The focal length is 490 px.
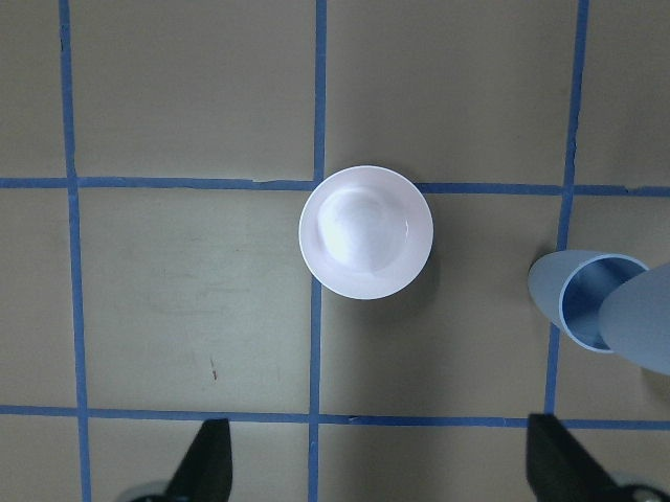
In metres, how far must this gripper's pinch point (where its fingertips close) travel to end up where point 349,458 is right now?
0.38

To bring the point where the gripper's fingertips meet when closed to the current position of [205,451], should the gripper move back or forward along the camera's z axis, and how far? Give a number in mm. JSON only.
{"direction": "back", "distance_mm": 36}

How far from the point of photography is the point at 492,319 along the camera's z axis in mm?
488

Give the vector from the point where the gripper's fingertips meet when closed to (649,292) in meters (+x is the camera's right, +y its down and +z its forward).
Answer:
(0.196, -0.031, 0.164)

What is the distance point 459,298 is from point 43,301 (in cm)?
42.0

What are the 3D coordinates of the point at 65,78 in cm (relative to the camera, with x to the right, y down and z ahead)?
(-26.0, -16.6, 46.2)

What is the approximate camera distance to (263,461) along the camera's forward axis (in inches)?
20.12

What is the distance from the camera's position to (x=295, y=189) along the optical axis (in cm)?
47.4

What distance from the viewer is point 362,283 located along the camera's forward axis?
1.519 feet

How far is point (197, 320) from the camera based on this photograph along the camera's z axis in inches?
19.37

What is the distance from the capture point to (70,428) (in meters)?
0.51

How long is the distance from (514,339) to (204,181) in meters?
0.35

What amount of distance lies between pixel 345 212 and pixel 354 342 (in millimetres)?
132

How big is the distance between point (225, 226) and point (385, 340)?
197 millimetres

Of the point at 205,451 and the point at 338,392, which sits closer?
the point at 205,451

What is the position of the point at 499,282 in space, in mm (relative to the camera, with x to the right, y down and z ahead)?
(161, 30, 482)

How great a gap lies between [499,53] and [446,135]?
3.49 inches

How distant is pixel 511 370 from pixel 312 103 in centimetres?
33.2

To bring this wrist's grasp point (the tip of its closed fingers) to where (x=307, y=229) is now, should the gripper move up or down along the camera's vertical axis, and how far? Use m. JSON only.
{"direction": "up", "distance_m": 0.079}

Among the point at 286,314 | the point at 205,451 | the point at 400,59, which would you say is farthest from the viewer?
the point at 286,314

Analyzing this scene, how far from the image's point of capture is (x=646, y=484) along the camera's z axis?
1.665 ft

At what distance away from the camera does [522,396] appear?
49.8 centimetres

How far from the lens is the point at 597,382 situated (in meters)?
0.49

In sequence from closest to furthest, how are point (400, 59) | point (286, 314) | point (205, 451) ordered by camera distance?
point (205, 451)
point (400, 59)
point (286, 314)

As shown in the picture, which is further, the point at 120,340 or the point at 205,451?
the point at 120,340

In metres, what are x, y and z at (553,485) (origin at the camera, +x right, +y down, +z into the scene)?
(0.057, 0.062, 0.128)

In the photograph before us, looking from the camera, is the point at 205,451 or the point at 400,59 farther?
the point at 400,59
